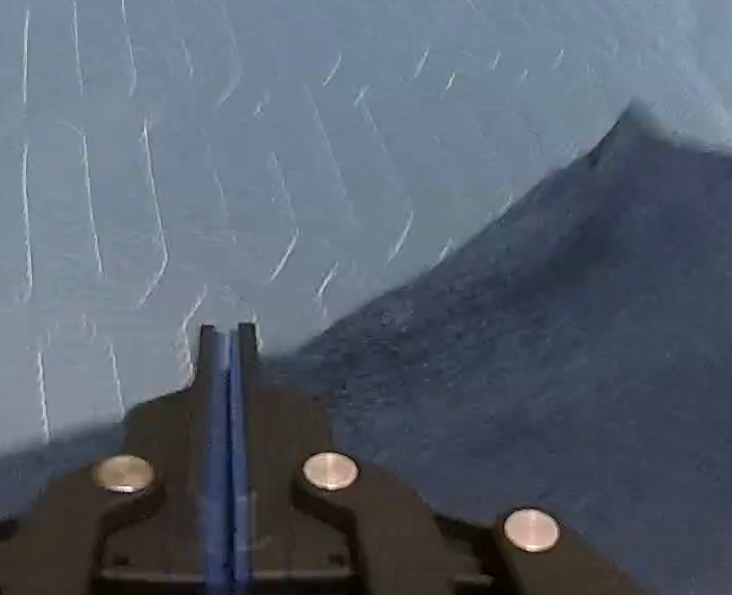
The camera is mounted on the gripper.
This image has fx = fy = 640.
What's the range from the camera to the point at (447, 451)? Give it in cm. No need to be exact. Around 16 centimeters.
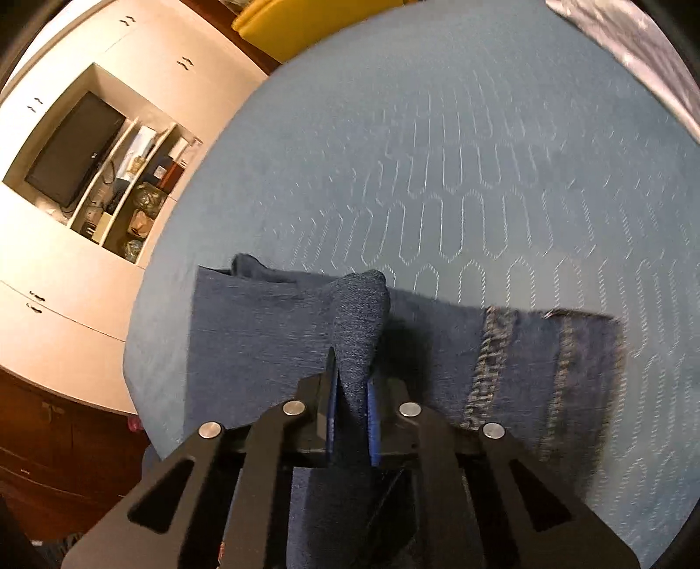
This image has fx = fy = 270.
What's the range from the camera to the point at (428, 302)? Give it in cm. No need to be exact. Around 18 centimeters.
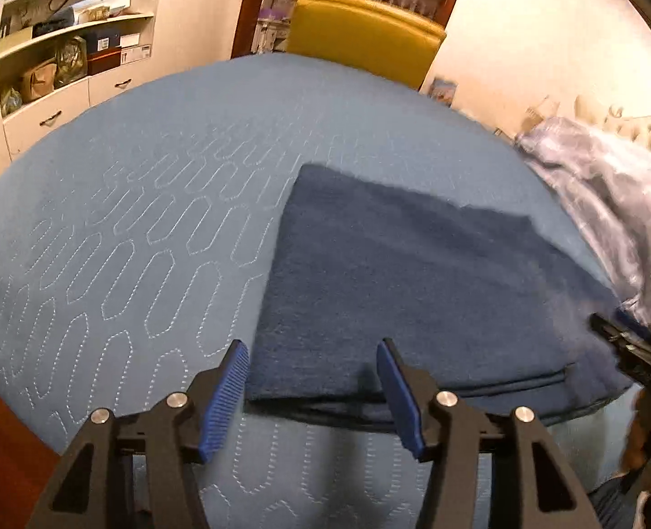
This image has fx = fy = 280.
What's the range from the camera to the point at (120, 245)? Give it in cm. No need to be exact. Around 18 centimeters.
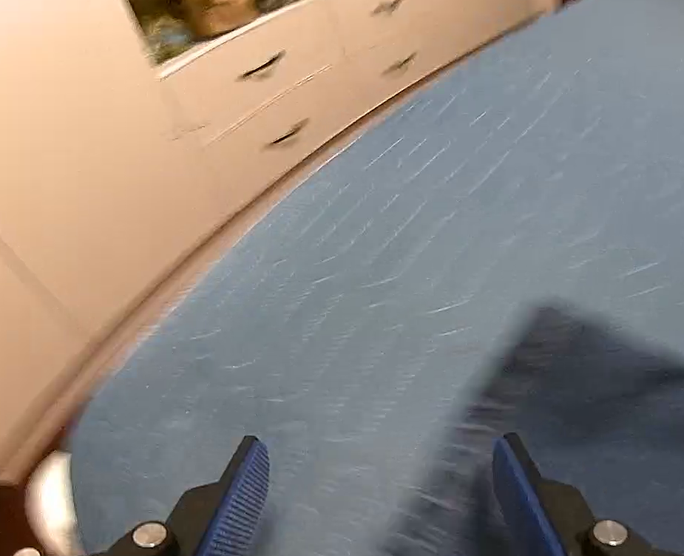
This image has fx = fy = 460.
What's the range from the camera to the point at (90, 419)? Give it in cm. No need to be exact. Around 25 centimeters.
